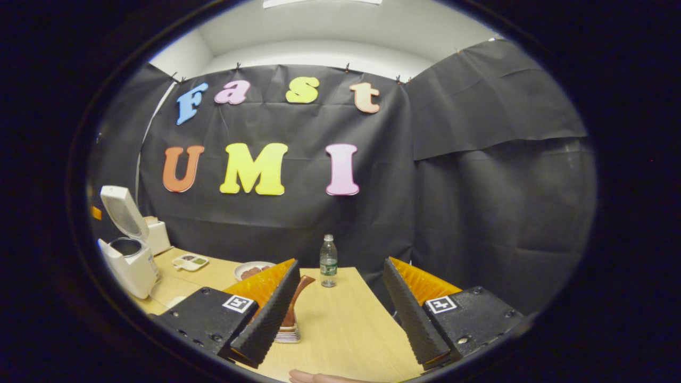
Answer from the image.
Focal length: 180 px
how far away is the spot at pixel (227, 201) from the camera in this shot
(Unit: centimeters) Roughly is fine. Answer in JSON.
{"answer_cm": 74}
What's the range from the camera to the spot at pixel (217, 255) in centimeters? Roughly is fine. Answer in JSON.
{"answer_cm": 69}
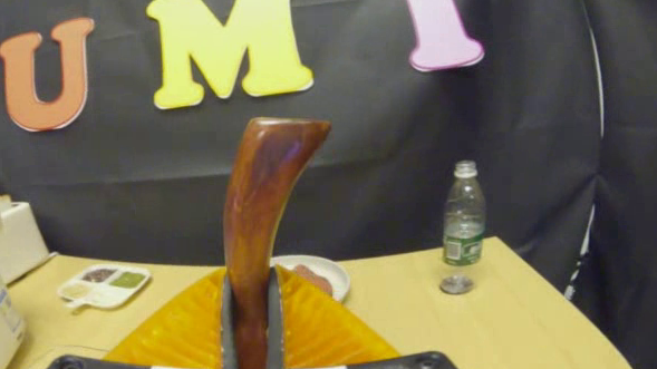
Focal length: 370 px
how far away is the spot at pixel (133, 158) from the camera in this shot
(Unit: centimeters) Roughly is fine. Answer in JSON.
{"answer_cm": 72}
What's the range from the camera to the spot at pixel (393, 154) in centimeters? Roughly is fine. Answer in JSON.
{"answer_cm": 76}
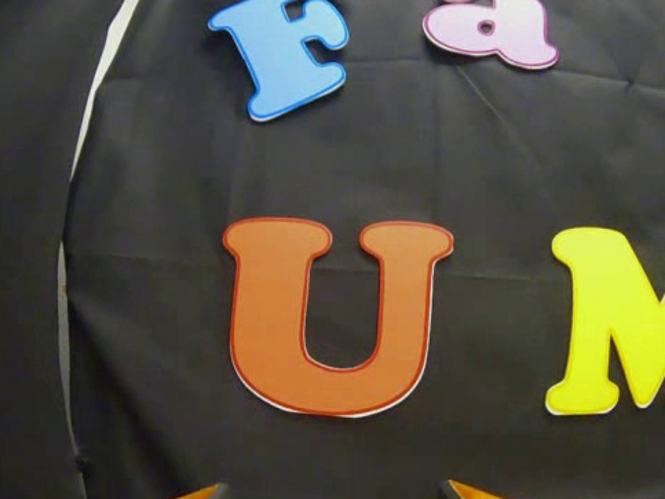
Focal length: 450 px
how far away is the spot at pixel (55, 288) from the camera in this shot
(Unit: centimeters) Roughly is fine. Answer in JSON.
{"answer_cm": 58}
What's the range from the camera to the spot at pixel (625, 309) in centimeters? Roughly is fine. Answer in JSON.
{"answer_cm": 54}
